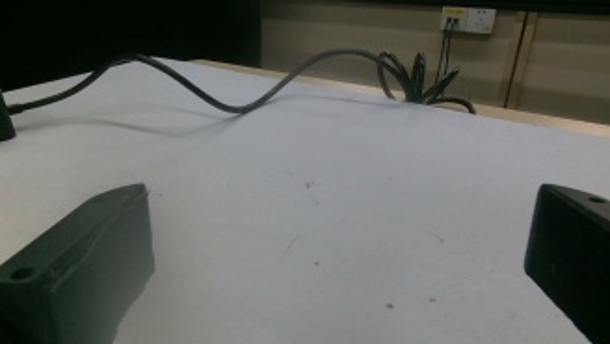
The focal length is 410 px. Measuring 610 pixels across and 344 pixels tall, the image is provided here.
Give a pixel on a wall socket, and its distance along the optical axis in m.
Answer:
(465,19), 1.348 m

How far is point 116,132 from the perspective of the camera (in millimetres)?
392

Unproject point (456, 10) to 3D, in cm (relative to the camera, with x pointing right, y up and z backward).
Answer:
(50.7, 54.1, -135.1)

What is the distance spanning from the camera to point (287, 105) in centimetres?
46.1

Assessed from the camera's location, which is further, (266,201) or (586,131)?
(586,131)

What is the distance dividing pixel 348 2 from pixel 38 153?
1.410 metres

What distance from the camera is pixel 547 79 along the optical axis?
131.6 cm

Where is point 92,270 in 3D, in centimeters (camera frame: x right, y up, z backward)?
(-3.6, -1.6, -6.7)

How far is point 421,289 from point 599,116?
1.397 m

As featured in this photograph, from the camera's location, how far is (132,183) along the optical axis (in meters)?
0.305

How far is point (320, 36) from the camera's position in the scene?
166.4 cm

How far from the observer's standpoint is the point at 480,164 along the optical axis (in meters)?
0.325

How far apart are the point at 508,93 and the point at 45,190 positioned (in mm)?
1441

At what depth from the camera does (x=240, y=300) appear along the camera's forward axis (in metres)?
0.199

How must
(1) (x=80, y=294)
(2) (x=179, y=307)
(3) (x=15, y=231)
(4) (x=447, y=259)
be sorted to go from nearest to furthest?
(1) (x=80, y=294)
(2) (x=179, y=307)
(4) (x=447, y=259)
(3) (x=15, y=231)

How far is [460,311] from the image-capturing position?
191 mm

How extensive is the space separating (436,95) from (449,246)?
0.283 meters

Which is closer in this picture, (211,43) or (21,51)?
(21,51)
